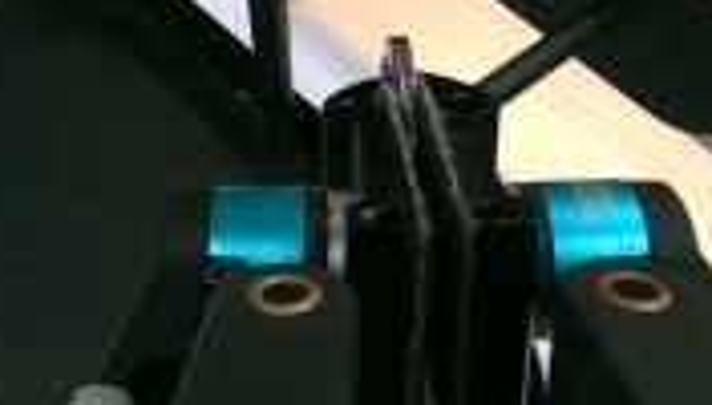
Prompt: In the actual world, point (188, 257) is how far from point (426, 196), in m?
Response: 0.024

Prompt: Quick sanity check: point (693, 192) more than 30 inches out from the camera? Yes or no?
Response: No.

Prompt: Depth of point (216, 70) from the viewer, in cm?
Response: 34.5

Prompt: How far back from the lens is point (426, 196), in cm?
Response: 9.0

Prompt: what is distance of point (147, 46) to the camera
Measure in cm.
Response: 35.0

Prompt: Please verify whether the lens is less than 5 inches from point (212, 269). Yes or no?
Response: Yes.

